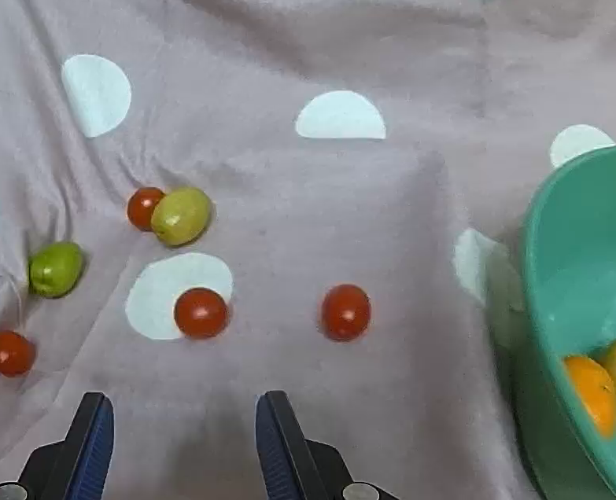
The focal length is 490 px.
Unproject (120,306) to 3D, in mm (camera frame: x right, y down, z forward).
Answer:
(-115, 35, 282)

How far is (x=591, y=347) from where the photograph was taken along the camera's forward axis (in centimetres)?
21.9

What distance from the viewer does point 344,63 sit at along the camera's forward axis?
360 millimetres

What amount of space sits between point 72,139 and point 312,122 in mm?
192

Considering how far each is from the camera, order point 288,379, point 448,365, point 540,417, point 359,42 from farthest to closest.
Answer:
point 359,42 > point 288,379 > point 448,365 > point 540,417

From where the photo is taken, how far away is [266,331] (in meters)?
0.256

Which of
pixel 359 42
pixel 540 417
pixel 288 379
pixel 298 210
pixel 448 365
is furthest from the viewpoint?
pixel 359 42

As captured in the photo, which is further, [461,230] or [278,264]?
[278,264]

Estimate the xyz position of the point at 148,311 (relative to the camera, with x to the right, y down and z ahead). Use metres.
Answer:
(-0.095, 0.037, 0.277)

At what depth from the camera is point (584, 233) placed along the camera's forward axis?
22.2 centimetres

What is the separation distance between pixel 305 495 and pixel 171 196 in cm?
26.0

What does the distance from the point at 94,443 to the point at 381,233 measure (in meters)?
0.224

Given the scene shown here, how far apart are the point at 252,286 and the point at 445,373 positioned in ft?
0.428

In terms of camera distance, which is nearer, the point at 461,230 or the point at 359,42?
the point at 461,230

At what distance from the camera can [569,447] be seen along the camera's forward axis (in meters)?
0.127

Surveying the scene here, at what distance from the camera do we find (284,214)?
1.060ft

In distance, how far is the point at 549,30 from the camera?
13.08 inches

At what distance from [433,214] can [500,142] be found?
5.45 inches

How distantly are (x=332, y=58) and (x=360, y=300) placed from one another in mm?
211

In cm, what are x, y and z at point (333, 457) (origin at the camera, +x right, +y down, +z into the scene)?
(0.7, 4.3, 9.4)

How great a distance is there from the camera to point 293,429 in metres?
0.101

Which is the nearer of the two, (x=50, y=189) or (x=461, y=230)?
(x=461, y=230)

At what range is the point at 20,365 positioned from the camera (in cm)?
23.9
